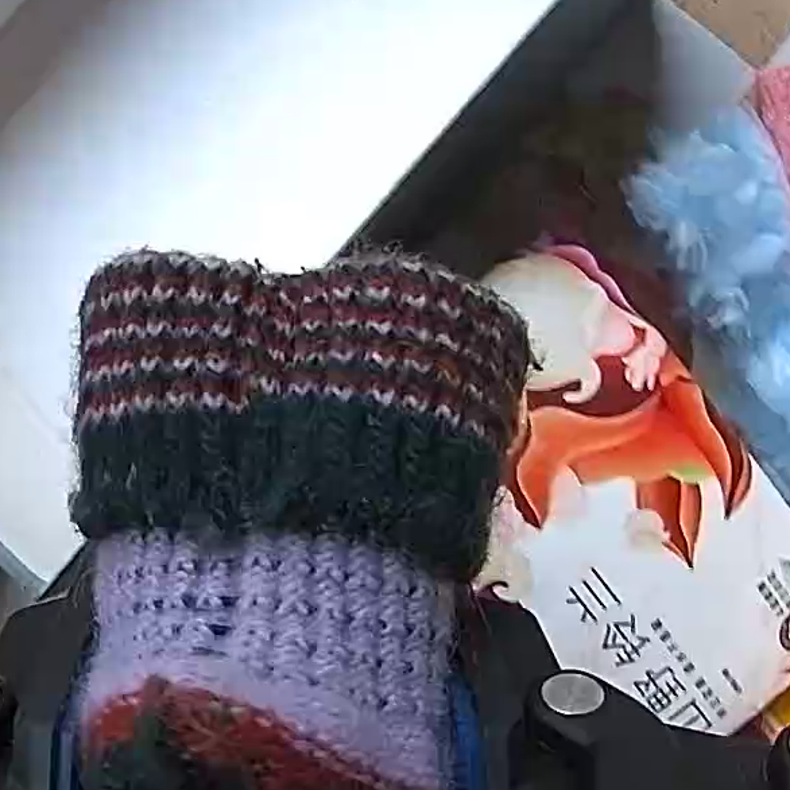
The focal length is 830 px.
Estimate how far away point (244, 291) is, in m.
0.092
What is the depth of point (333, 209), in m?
0.292
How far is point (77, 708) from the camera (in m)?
0.076
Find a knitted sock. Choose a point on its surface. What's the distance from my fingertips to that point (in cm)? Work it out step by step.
Where the fingertips would meet: at (279, 551), depth ≈ 12.9 cm
Knitted sock: at (289, 449), depth ≈ 8.2 cm
Forward = object depth - fingertip depth = 8.2 - 12.9 = -4.7 cm
Right of the fingertips ≈ 0.1 cm
Down from the fingertips ≈ -2.4 cm
Straight-line distance = √(forward² + right² + down²) = √((-4.7)² + 0.1² + (-2.4)²) = 5.3 cm
